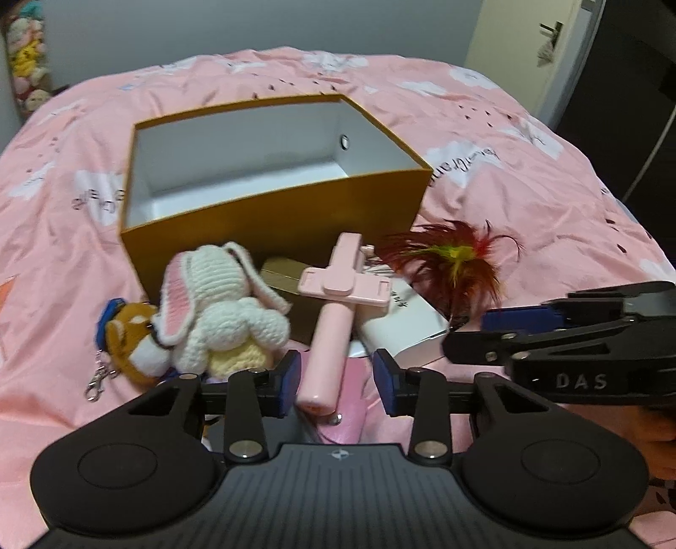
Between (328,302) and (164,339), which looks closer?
(164,339)

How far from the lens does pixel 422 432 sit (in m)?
0.067

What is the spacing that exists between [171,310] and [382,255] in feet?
0.659

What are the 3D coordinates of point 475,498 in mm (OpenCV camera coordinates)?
(25, 40, 44)

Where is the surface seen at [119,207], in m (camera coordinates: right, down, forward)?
(-0.294, -0.100, 0.338)

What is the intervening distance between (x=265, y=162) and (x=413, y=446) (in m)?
0.458

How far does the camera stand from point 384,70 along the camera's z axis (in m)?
0.840

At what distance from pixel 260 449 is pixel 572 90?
2411 mm

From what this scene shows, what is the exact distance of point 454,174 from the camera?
41.6 cm

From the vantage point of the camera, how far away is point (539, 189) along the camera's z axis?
14.94 inches

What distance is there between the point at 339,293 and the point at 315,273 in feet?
0.101

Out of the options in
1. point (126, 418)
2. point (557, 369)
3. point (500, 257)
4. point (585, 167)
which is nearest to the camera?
point (126, 418)

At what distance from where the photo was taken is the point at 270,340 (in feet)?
0.695

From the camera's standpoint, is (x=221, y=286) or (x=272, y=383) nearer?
(x=272, y=383)

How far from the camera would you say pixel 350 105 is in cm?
39.0

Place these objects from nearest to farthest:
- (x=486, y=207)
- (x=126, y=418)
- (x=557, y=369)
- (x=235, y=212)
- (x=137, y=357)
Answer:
1. (x=126, y=418)
2. (x=557, y=369)
3. (x=137, y=357)
4. (x=235, y=212)
5. (x=486, y=207)

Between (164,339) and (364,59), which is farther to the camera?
(364,59)

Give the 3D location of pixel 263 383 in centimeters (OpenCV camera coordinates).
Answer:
(-2.5, 3.4, 9.9)

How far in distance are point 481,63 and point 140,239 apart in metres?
2.743

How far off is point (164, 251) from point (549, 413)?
10.61 inches

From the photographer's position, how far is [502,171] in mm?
393

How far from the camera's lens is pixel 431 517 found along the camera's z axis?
41 millimetres

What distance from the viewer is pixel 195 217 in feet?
0.744
